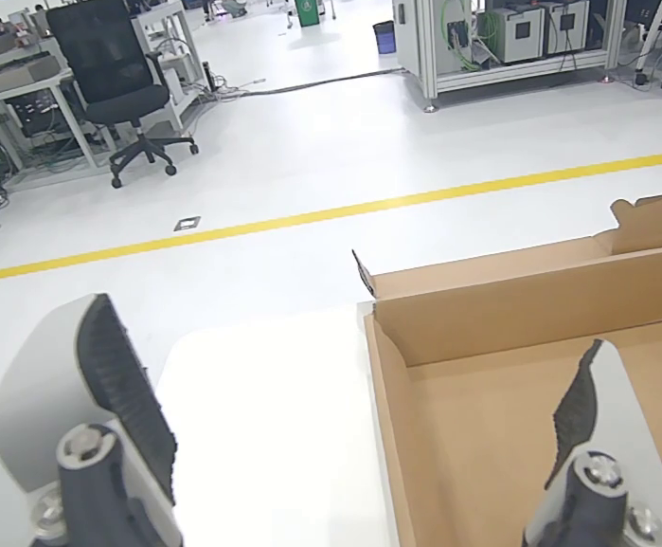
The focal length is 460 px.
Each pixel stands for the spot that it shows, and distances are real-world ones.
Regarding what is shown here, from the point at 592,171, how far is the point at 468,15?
1.41 meters

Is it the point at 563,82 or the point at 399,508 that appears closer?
the point at 399,508

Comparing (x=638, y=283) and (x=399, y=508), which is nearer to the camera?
(x=399, y=508)

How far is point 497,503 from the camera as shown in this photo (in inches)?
11.02

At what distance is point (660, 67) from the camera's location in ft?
9.21

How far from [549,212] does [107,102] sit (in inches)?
102.92

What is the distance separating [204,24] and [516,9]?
457.1 centimetres

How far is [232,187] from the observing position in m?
2.65

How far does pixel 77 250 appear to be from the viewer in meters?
2.41

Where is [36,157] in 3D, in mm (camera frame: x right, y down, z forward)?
(-2440, -957, 3840)

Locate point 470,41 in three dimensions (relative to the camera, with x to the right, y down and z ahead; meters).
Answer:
(0.878, -1.461, 2.936)

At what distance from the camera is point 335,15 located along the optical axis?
570.9 cm

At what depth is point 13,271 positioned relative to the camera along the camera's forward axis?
7.725ft

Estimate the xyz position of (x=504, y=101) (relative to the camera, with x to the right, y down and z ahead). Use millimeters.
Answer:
(1087, -1074, 2891)

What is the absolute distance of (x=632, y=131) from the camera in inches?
90.57

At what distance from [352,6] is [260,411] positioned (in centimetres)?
636.9

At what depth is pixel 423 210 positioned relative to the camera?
2.04m

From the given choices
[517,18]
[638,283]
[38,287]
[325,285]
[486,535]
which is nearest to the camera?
[486,535]

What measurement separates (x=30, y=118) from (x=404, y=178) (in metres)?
3.32

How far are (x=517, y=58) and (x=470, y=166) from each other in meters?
1.11

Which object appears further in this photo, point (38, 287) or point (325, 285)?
point (38, 287)

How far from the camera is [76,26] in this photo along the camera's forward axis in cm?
286.2

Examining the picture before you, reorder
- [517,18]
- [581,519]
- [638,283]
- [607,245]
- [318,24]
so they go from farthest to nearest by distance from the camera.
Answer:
[318,24] > [517,18] > [607,245] > [638,283] > [581,519]
